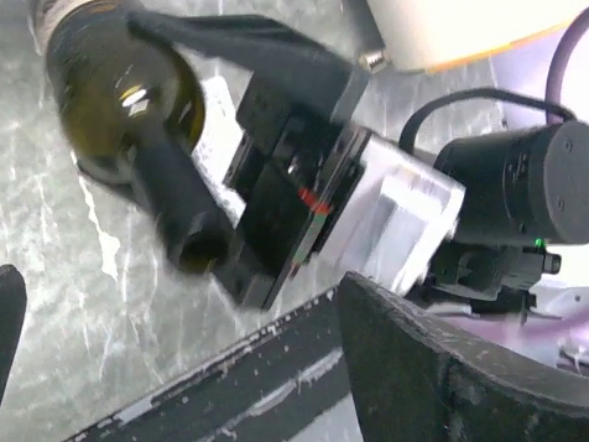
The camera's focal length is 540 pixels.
viewer distance to point (353, 66): 221 millimeters
3D dist point (135, 94) to point (52, 186): 196 millimeters
spatial distance point (353, 66) to point (38, 239): 277 millimeters
point (52, 186) camera depth: 385 millimeters
Euclidean distance point (468, 27) to point (301, 438): 409 millimeters
nearest pick (point (38, 239), point (135, 94)): point (135, 94)
